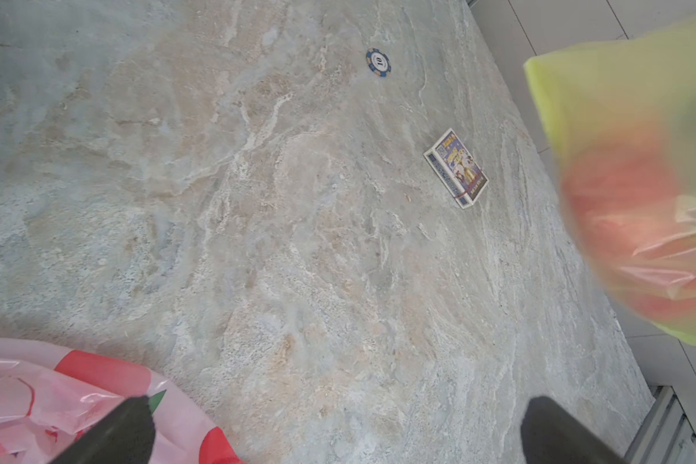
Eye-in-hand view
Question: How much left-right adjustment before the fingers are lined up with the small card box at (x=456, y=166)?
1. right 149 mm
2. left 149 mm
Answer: 1

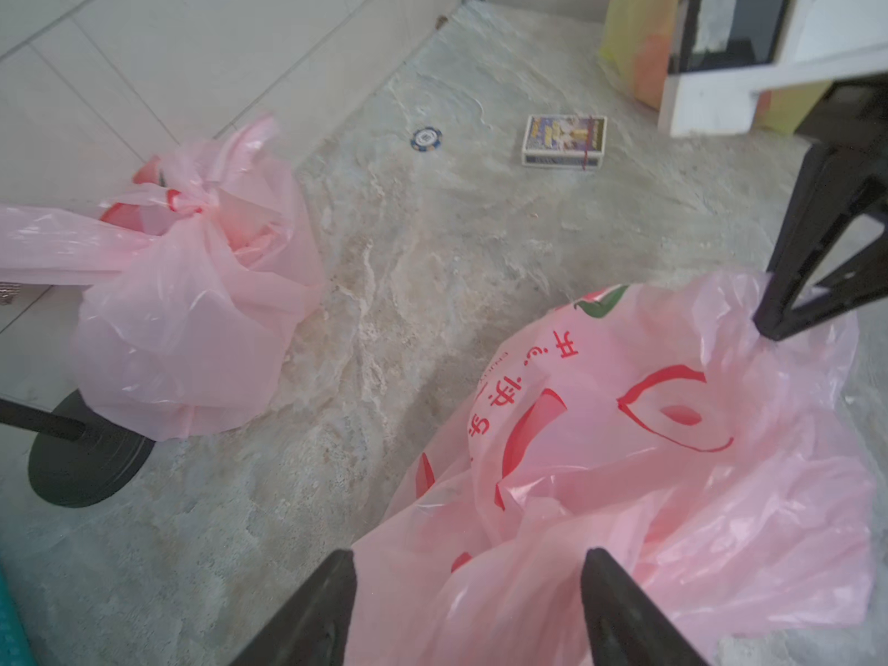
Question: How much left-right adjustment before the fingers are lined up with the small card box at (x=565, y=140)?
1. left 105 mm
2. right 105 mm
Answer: 2

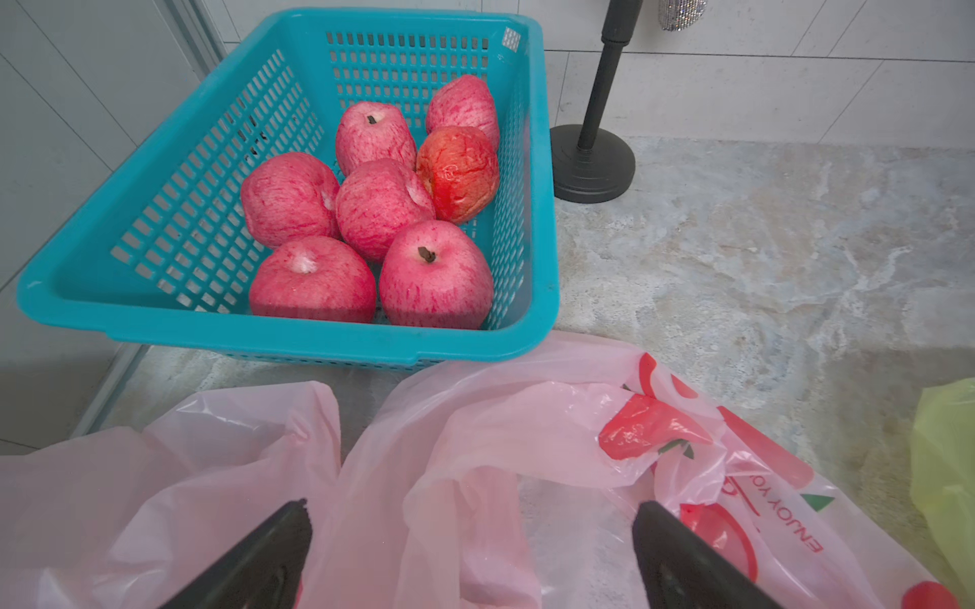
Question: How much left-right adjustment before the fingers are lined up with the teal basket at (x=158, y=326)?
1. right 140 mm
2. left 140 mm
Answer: 2

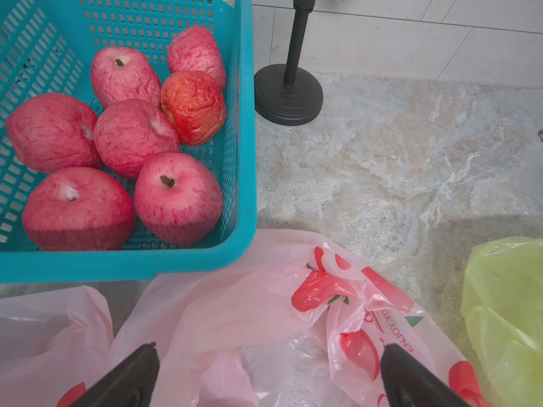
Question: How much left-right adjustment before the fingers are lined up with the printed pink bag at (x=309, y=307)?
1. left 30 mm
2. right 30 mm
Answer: 2

